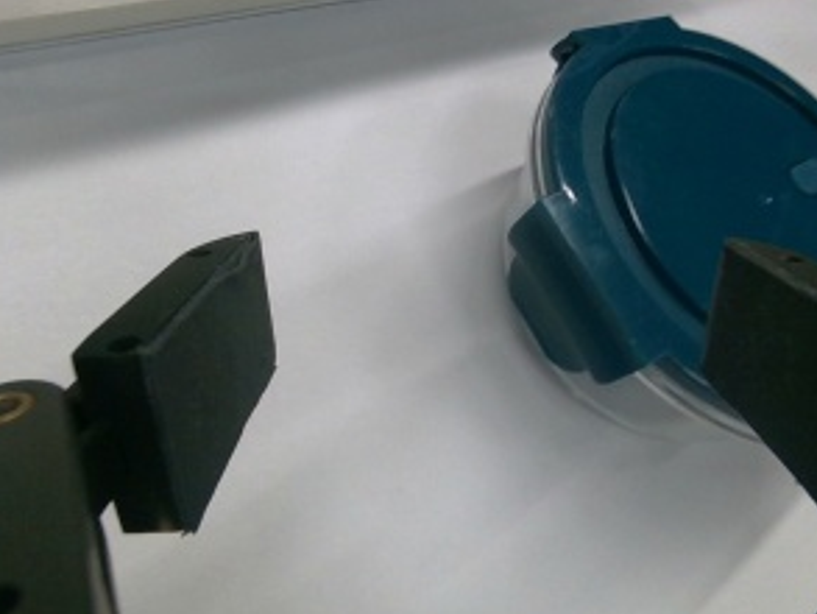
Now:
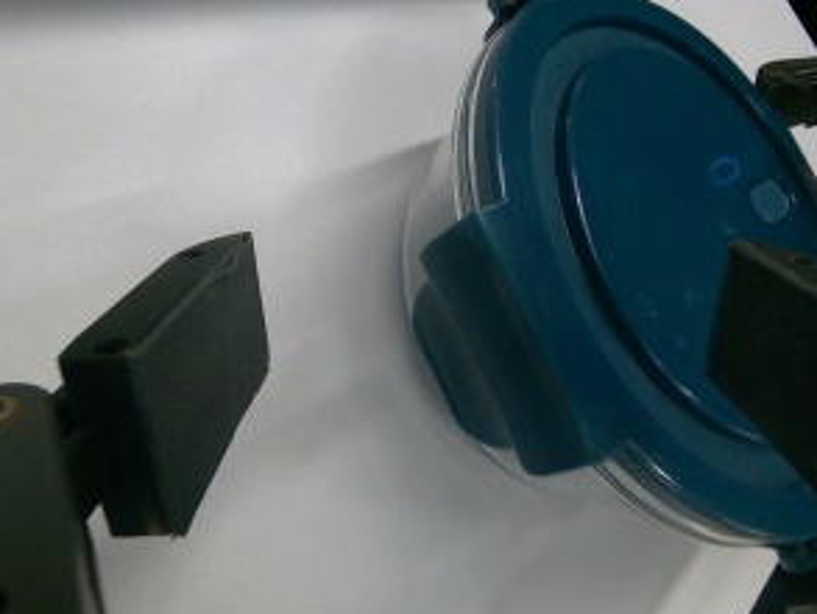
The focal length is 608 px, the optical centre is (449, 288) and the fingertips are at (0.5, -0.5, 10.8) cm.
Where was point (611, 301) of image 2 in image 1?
[655, 258]
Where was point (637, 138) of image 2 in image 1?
[676, 137]
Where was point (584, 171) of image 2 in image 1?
[629, 169]
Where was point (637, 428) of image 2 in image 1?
[678, 344]
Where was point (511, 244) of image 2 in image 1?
[570, 221]
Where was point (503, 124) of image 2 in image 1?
[560, 139]
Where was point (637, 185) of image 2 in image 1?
[677, 173]
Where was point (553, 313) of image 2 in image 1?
[605, 266]
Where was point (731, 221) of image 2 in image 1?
[770, 194]
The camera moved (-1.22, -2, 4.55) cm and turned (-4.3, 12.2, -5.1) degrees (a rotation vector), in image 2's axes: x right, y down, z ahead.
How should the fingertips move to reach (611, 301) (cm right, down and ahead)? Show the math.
In image 1: (655, 258)
Lens distortion: small
With the camera's turn undone = (655, 258) rotated by (4.3, -12.2, 5.1) degrees = (523, 227)
Parallax in x = 523 − 611 = -88 px
Pixels from centre = 523 − 449 = 74 px
Depth = (focal length × move right − pixels from centre × move ahead) ÷ parallax = (608 × (-1.22) − 74 × 4.55) ÷ (-88) = (-741.76 − 336.7) ÷ (-88) = -1078.46 ÷ (-88) = 12.3 cm
Right of the camera = (x − centre x) × depth ÷ focal length = (611 − 449) × 12.3 ÷ 608 = 3.3 cm
Down from the camera = (y − centre y) × depth ÷ focal length = (301 − 288) × 12.3 ÷ 608 = 0.3 cm
From the fingertips = (right, down, depth) − fingertips = (3.3, 0.3, 12.3) − (0.5, -0.5, 10.8) = (2.8, 0.8, 1.5) cm
Is that point where the fingertips would close? maybe
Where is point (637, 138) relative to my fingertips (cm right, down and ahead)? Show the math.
In image 1: (676, 137)
Lens distortion: small
With the camera's turn undone = (676, 137) rotated by (4.3, -12.2, 5.1) degrees = (554, 112)
Parallax in x = 554 − 637 = -83 px
Pixels from centre = 554 − 449 = 105 px
Depth = (focal length × move right − pixels from centre × move ahead) ÷ parallax = (608 × (-1.22) − 105 × 4.55) ÷ (-83) = (-741.76 − 477.75) ÷ (-83) = -1219.51 ÷ (-83) = 14.7 cm
Right of the camera = (x − centre x) × depth ÷ focal length = (637 − 449) × 14.7 ÷ 608 = 4.5 cm
Down from the camera = (y − centre y) × depth ÷ focal length = (138 − 288) × 14.7 ÷ 608 = -3.6 cm
From the fingertips = (right, down, depth) − fingertips = (4.5, -3.6, 14.7) − (0.5, -0.5, 10.8) = (4.0, -3.1, 3.9) cm
Is that point where the fingertips would close? no
